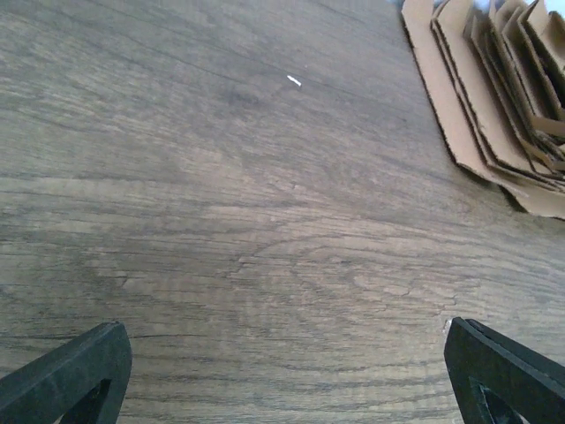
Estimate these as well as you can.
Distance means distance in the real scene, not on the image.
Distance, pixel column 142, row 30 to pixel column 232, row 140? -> Approximately 0.109 metres.
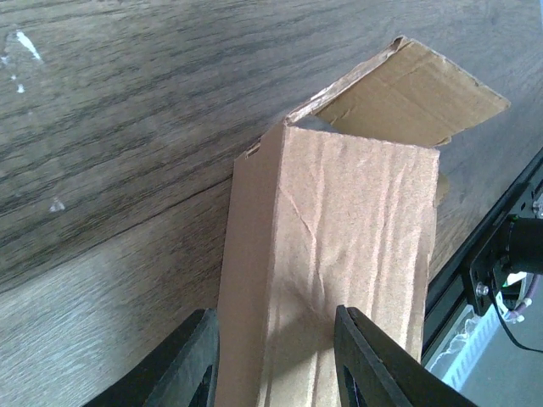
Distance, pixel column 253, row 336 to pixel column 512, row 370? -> Approximately 0.491 metres.
